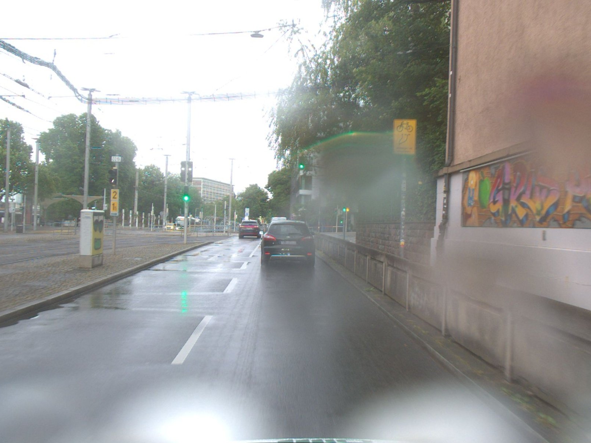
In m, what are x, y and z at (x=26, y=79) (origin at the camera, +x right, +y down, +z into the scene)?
(-9.76, -4.91, 21.57)

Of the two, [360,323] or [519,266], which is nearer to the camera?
[360,323]

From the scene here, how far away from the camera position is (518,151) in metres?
10.5

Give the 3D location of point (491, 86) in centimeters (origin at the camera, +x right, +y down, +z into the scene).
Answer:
(405, -265, 1228)

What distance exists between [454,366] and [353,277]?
938 centimetres

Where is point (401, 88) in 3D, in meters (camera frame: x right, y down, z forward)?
(3.83, -4.57, 21.56)

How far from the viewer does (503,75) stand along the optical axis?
11.7 metres

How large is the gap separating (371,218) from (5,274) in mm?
18568

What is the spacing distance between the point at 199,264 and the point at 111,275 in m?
5.76

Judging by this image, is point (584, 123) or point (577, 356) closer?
point (577, 356)

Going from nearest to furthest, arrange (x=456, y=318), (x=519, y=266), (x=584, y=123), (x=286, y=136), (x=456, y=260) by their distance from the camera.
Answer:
(x=456, y=318) → (x=584, y=123) → (x=519, y=266) → (x=456, y=260) → (x=286, y=136)

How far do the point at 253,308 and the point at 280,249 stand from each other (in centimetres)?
842

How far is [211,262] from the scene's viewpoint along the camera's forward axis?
22151 millimetres

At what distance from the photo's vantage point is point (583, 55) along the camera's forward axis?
860 centimetres

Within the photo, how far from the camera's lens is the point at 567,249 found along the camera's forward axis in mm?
8685

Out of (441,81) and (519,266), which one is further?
(441,81)

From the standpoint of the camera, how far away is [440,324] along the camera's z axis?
7.92 meters

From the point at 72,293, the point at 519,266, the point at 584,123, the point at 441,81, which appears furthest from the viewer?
the point at 441,81

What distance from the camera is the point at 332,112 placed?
99.4 ft

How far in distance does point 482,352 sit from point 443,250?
8.46 meters

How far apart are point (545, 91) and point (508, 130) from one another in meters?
1.56

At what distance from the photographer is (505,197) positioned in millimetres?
11160

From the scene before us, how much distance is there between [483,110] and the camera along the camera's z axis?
12693 mm
